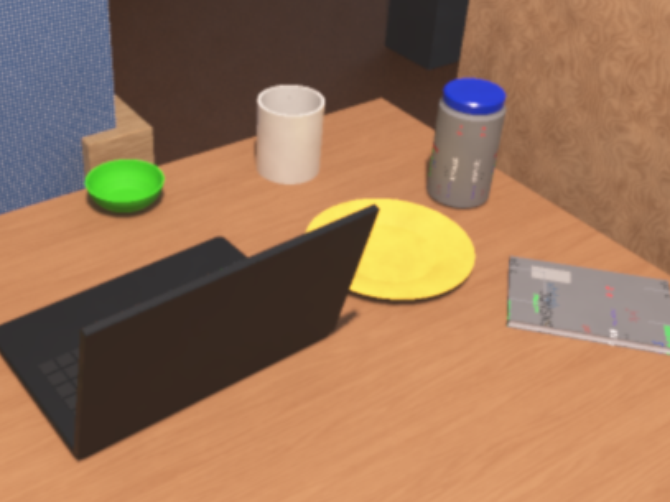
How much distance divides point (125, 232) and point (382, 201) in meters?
0.326

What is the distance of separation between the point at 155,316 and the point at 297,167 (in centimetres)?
51.9

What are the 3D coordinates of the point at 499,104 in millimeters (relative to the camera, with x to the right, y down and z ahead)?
(195, -176, 1141)

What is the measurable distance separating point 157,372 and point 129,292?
226mm

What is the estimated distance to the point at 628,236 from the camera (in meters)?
1.391

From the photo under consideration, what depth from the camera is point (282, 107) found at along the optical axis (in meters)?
1.262

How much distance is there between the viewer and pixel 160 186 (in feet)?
3.776

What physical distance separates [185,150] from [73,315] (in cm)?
196.6

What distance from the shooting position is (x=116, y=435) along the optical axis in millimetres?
845

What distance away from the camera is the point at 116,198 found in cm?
117.6

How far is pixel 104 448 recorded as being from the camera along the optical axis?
0.849 metres

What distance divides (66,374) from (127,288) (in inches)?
5.67

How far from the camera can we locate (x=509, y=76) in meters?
1.468

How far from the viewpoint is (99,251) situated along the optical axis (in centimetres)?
109.1

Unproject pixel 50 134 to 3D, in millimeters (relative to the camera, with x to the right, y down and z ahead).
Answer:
(-762, -313, 2416)

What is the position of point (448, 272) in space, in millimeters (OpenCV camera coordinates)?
(128, 24, 1091)

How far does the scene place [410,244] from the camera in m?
1.142
